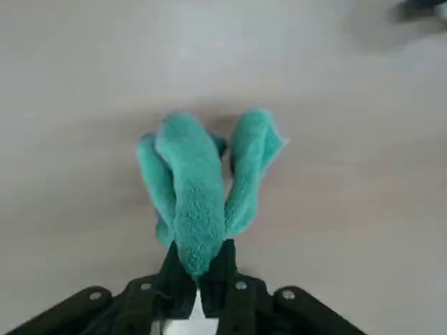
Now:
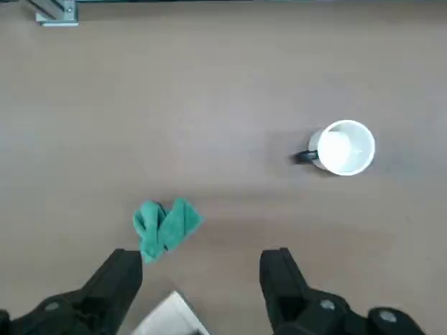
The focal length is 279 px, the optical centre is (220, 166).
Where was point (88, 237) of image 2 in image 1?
[50, 211]
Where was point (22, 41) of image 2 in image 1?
out of view
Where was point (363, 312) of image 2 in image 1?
out of view
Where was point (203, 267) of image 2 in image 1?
[253, 225]
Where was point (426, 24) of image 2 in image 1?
out of view
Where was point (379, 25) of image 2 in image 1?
out of view
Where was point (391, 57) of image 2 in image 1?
out of view
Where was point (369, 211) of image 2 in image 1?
out of view
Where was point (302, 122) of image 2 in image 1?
out of view
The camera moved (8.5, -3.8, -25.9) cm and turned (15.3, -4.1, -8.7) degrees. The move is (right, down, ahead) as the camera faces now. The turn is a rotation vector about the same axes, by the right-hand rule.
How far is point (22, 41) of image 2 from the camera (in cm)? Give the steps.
Same point in image 1: out of view, so can't triangulate
Depth by eye ≈ 57.3 cm
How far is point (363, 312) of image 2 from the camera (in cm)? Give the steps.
Same point in image 1: out of view, so can't triangulate
Depth by eye ≈ 57.4 cm
